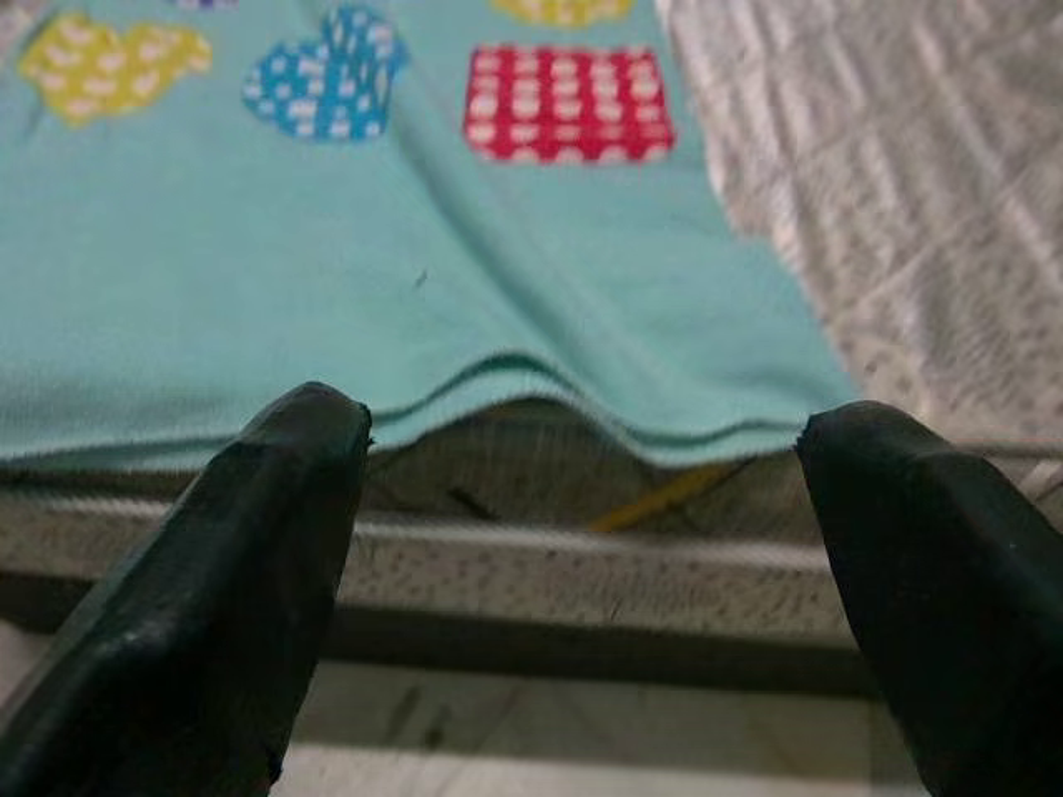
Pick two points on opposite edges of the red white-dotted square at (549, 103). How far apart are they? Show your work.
True size ≈ 13.6 cm
Edges: (467, 103), (667, 105)
Size in the image = √((667 − 467)² + (105 − 103)²) = 200 px
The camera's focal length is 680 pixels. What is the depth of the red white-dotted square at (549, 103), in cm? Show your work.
Distance from the camera = focal length × true size ÷ size in the image = 680 × 13.6 ÷ 200 = 46.2 cm
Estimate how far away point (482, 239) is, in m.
0.363
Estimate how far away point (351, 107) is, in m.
0.438
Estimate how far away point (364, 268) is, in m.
0.345
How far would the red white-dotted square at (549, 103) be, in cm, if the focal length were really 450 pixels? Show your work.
Distance from the camera = focal length × true size ÷ size in the image = 450 × 13.6 ÷ 200 = 30.6 cm
